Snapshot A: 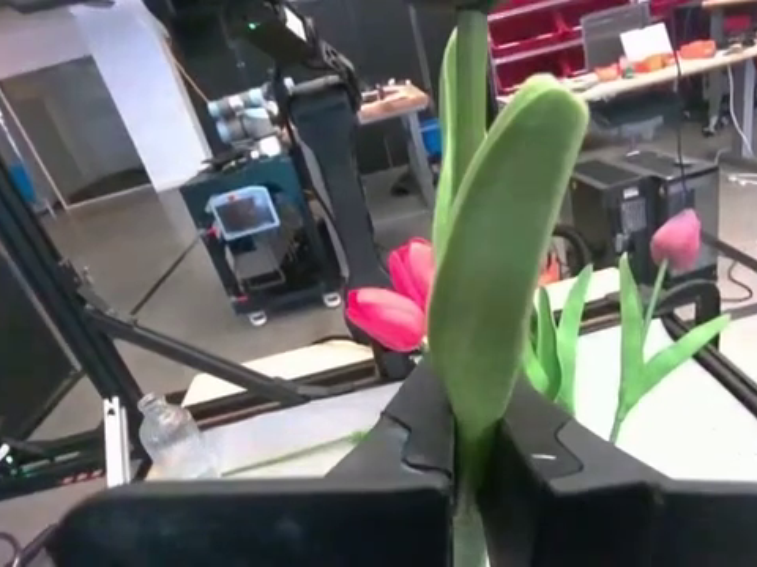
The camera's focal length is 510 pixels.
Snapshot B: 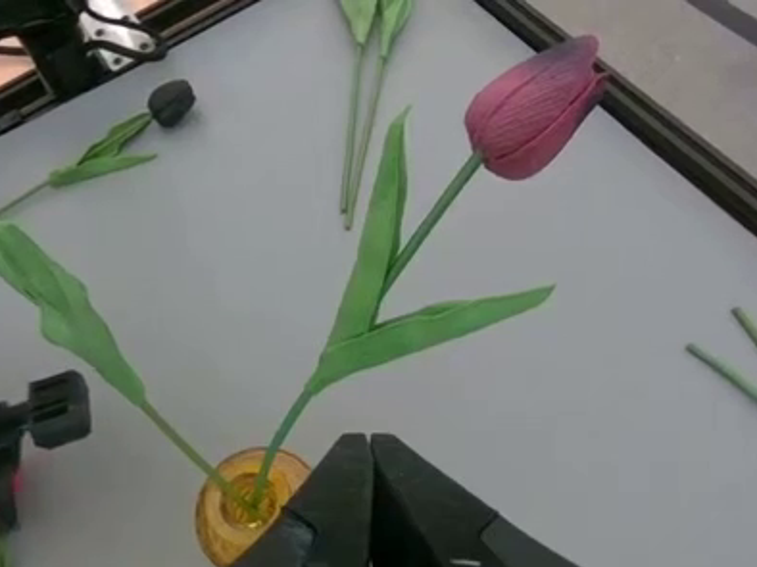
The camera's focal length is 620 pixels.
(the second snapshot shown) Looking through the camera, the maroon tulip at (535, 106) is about 19.0 cm away.
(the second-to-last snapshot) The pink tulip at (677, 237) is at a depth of 36.0 cm.
